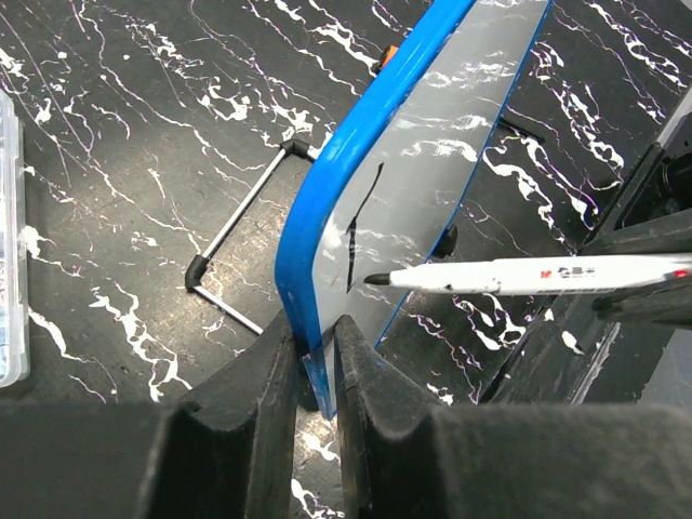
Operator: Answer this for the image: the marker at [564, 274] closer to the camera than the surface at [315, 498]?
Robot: yep
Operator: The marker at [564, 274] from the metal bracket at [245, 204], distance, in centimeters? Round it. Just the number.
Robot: 29
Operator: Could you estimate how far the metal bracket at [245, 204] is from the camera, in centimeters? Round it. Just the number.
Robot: 38
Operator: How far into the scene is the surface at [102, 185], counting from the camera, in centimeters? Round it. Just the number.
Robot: 35
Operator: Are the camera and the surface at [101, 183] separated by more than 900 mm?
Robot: nope
